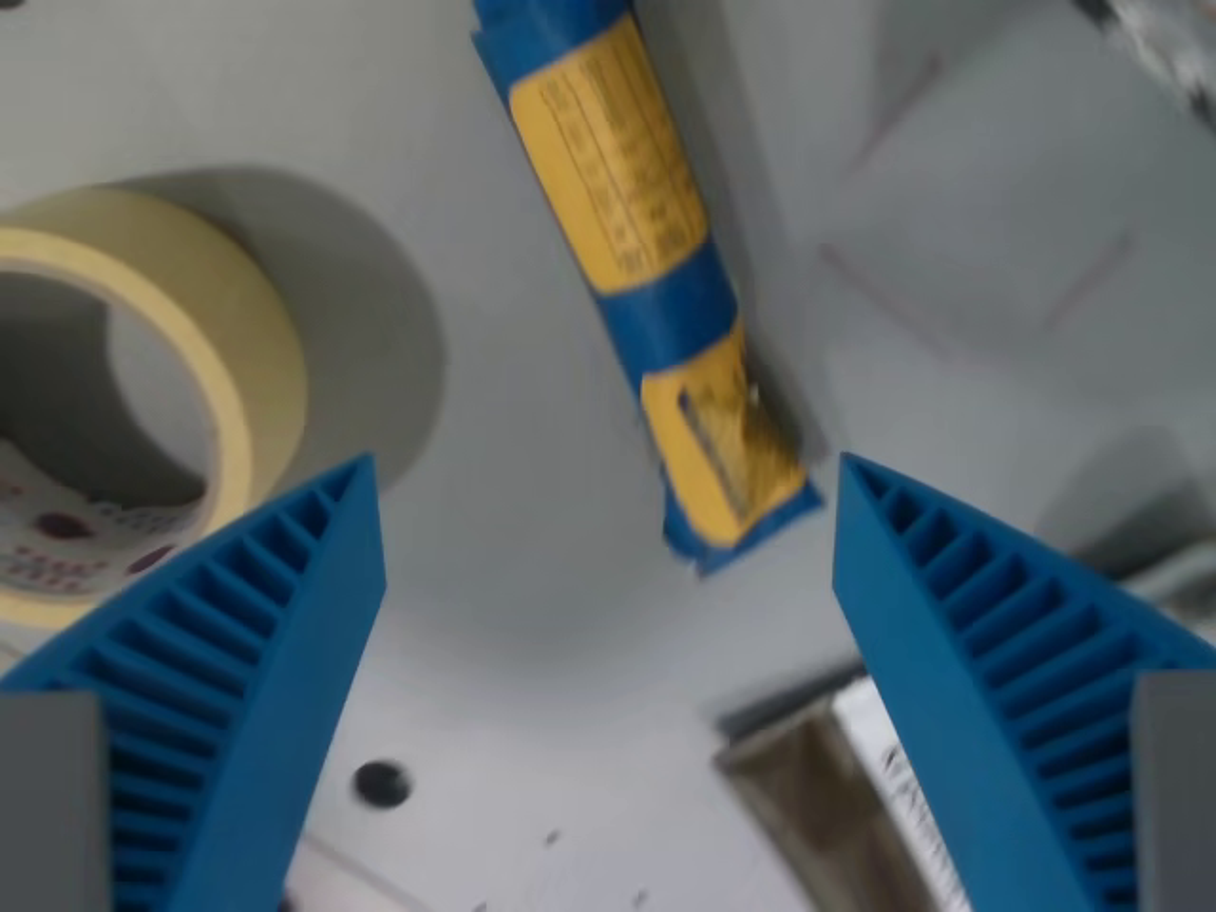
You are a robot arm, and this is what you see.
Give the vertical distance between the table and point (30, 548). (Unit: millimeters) Its height is 33 millimeters.
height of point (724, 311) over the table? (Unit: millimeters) It's 27 millimeters up.
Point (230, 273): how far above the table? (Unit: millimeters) Its height is 16 millimeters.
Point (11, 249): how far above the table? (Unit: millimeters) It's 50 millimeters up.
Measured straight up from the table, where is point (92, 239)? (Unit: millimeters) It's 43 millimeters up.
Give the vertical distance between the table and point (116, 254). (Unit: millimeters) It's 46 millimeters up.
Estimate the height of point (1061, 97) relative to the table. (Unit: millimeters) It's 0 millimeters up.
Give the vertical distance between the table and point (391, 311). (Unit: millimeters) Its height is 0 millimeters.
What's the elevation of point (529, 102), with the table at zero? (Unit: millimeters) Its height is 30 millimeters.
